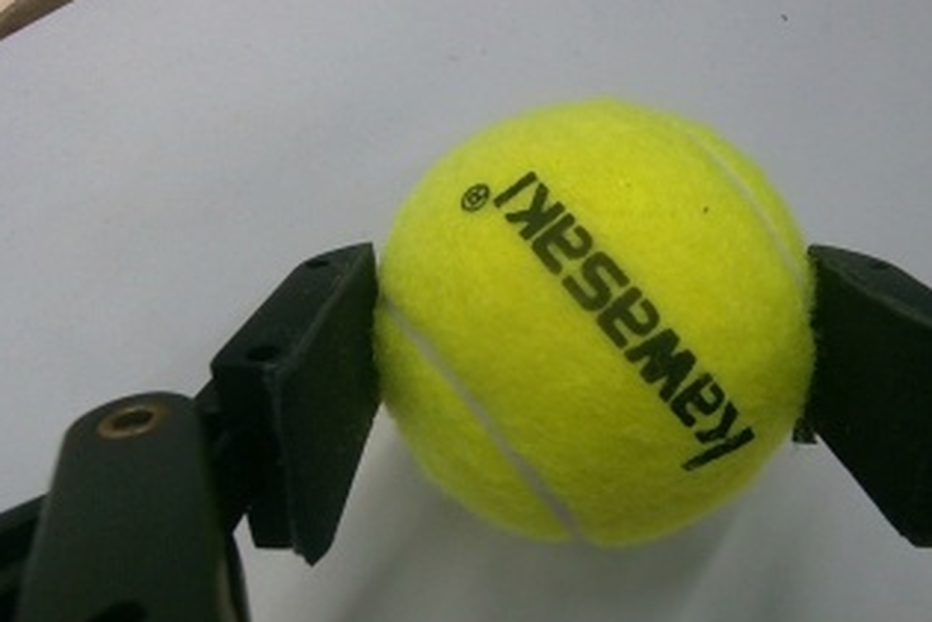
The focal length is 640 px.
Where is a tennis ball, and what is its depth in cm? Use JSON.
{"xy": [593, 339], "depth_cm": 7.8}
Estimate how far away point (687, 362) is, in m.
0.08
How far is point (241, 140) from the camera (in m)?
0.15
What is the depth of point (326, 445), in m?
0.09
